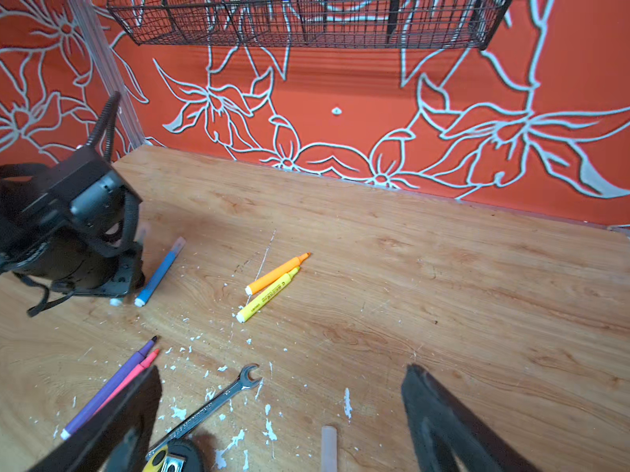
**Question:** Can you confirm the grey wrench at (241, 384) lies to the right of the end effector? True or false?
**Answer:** False

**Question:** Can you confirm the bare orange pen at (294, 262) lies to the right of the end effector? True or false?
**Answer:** True

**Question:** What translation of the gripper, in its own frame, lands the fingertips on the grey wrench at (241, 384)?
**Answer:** Left by 0.045 m, down by 0.213 m and forward by 0.144 m

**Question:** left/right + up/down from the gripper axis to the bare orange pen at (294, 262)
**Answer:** Right by 0.025 m and down by 0.154 m

